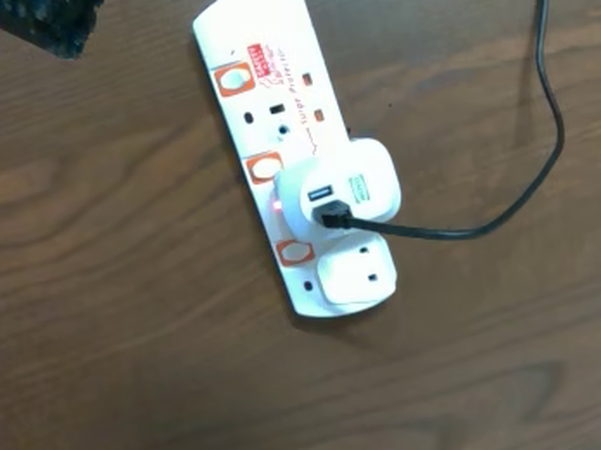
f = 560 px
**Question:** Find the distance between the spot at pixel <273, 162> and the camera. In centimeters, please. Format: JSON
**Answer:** {"estimate_cm": 34.0}

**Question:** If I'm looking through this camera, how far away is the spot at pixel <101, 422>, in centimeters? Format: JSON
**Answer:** {"estimate_cm": 38.7}

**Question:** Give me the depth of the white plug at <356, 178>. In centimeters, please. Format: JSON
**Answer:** {"estimate_cm": 31.2}

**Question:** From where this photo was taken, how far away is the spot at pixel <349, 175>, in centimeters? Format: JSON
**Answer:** {"estimate_cm": 31.2}

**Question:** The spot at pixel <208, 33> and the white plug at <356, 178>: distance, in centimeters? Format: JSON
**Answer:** {"estimate_cm": 12.0}

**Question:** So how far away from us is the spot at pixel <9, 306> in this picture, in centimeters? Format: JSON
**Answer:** {"estimate_cm": 37.1}

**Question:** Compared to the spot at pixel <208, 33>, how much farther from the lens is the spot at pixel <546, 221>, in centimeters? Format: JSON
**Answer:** {"estimate_cm": 6.2}

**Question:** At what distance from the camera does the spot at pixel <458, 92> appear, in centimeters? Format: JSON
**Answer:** {"estimate_cm": 36.6}

